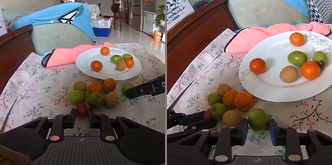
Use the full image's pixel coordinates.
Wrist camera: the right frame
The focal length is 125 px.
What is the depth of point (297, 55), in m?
0.20
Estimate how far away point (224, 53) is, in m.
0.40
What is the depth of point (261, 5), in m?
0.36
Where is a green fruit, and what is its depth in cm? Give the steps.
Pixel: (258, 120)
Edges: (255, 108), (262, 133)
Size in the image = √((262 − 255)² + (133 − 108)²) = 26 px
Physical size ≈ 3.1 cm
Depth = focal length × physical size ÷ size in the image = 125 × 3.1 ÷ 26 = 14.9 cm
